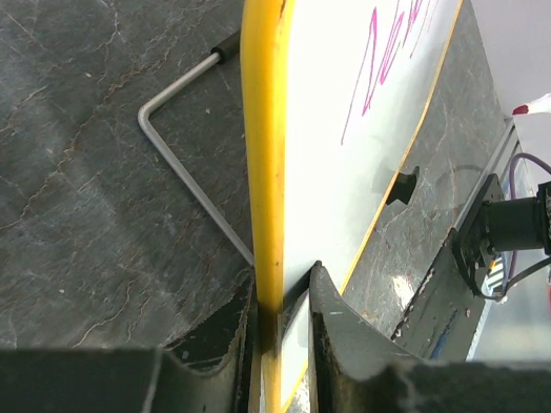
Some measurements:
What's the depth to pixel (x=296, y=217)? Round it. Spell it out. Answer: Ten centimetres
depth check: pixel (x=232, y=220) vs pixel (x=285, y=176), which is farther Answer: Pixel (x=232, y=220)
Which is nearest the camera out of pixel (x=268, y=88) and pixel (x=68, y=330)? Answer: Pixel (x=268, y=88)
